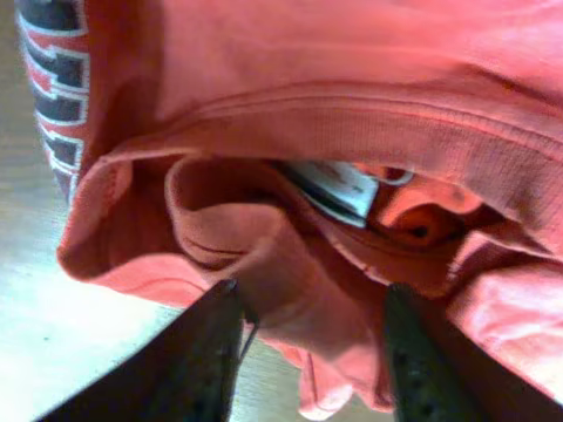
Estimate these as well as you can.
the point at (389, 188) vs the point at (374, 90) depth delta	0.9 inches
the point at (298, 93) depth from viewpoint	4.0 inches
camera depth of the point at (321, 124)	3.9 inches
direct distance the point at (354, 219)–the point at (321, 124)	1.4 inches
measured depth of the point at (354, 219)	4.7 inches
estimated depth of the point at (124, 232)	5.6 inches
